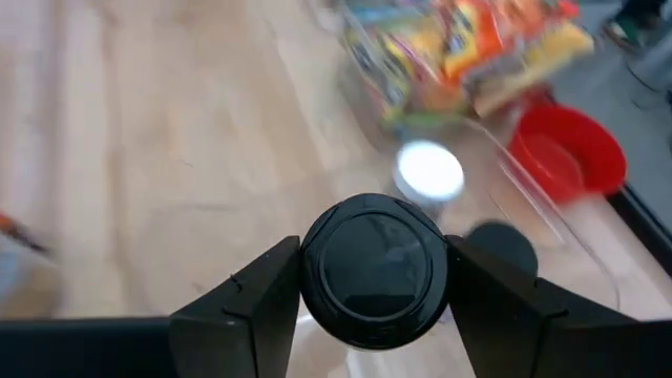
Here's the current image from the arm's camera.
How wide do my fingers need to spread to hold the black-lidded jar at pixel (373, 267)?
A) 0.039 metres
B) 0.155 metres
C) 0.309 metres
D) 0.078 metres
A

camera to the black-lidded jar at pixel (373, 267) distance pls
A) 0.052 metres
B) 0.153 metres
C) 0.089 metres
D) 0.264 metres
C

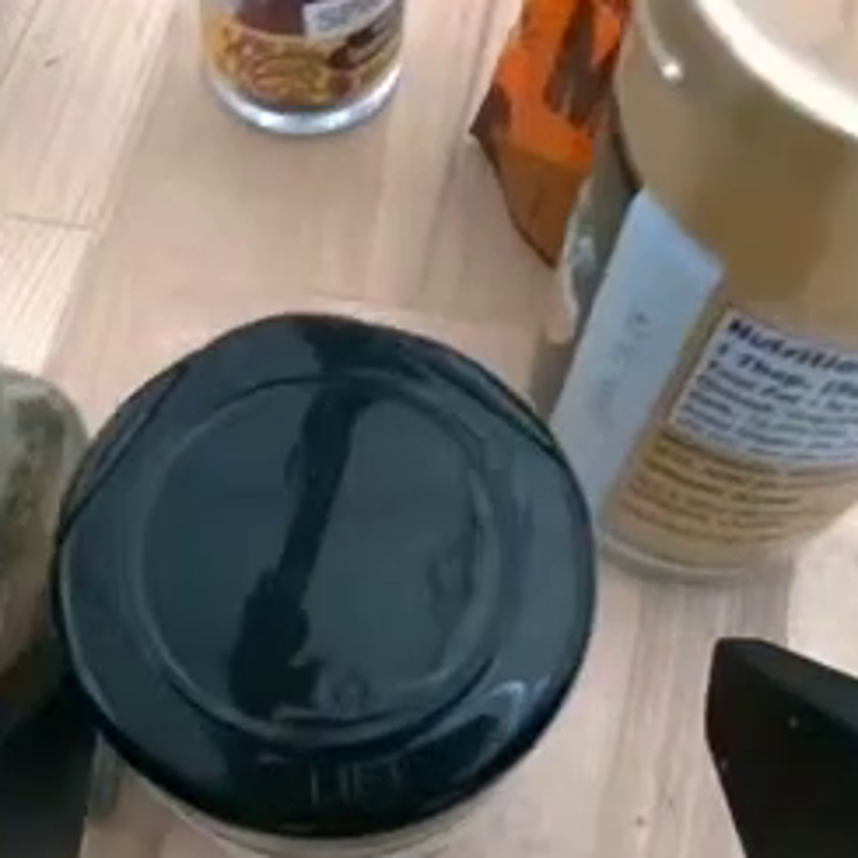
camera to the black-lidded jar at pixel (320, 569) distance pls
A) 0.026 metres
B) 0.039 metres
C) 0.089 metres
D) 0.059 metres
C

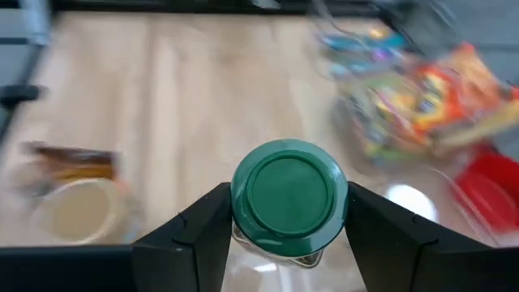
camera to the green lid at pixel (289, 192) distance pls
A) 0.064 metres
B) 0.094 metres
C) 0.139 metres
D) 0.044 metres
B

